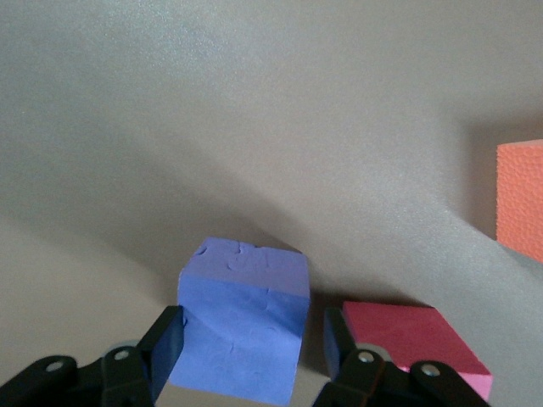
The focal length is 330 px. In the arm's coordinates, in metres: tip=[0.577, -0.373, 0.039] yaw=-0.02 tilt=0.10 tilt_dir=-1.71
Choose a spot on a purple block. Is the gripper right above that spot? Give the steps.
Purple block: at (242, 317)
Spot straight below the gripper: (253, 331)
Offset right in the picture ≈ -0.004 m
Offset up in the picture ≈ 0.013 m
Picture right, in the arm's axes = (cos(yaw), sin(yaw)) = (cos(-0.02), sin(-0.02)) = (1.000, -0.020)
Picture up, in the arm's axes = (-sin(yaw), cos(yaw)) = (0.020, 1.000)
Move = offset right * picture right + offset up * picture up = -0.004 * (1.000, -0.020) + 0.013 * (0.020, 1.000) = (-0.004, 0.013) m
Goal = tip + move = (0.577, -0.373) + (-0.004, 0.013) = (0.573, -0.360) m
Length of the move = sqrt((-0.004)^2 + 0.013^2) = 0.014 m
Lined up (within 0.02 m)? 0.014 < 0.02, so yes
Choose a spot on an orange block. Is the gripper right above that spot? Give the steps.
Orange block: at (518, 199)
Spot straight below the gripper: (253, 331)
Offset right in the picture ≈ 0.142 m
Offset up in the picture ≈ 0.061 m
Picture right, in the arm's axes = (cos(yaw), sin(yaw)) = (cos(-0.02), sin(-0.02)) = (1.000, -0.020)
Picture up, in the arm's axes = (-sin(yaw), cos(yaw)) = (0.020, 1.000)
Move = offset right * picture right + offset up * picture up = 0.142 * (1.000, -0.020) + 0.061 * (0.020, 1.000) = (0.143, 0.058) m
Goal = tip + move = (0.577, -0.373) + (0.143, 0.058) = (0.720, -0.315) m
Length of the move = sqrt(0.143^2 + 0.058^2) = 0.154 m
Lined up (within 0.02 m)? 0.154 >= 0.02, so no
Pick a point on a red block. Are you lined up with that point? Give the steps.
Red block: at (416, 335)
Spot straight below the gripper: (253, 331)
Offset right in the picture ≈ 0.086 m
Offset up in the picture ≈ -0.010 m
Picture right, in the arm's axes = (cos(yaw), sin(yaw)) = (cos(-0.02), sin(-0.02)) = (1.000, -0.020)
Picture up, in the arm's axes = (-sin(yaw), cos(yaw)) = (0.020, 1.000)
Move = offset right * picture right + offset up * picture up = 0.086 * (1.000, -0.020) + (-0.010) * (0.020, 1.000) = (0.086, -0.012) m
Goal = tip + move = (0.577, -0.373) + (0.086, -0.012) = (0.663, -0.385) m
Length of the move = sqrt(0.086^2 + (-0.012)^2) = 0.087 m
Lined up (within 0.02 m)? 0.087 >= 0.02, so no
